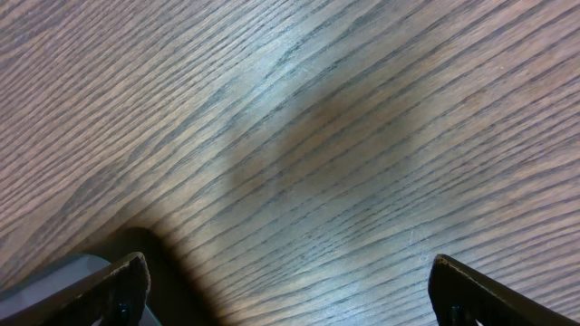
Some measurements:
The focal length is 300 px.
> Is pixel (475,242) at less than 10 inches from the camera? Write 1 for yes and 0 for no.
1
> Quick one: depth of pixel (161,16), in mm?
157 millimeters
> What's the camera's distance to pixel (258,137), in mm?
168 millimeters
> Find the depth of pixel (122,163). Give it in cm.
18.1 centimeters
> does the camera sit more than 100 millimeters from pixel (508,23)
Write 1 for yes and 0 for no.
1
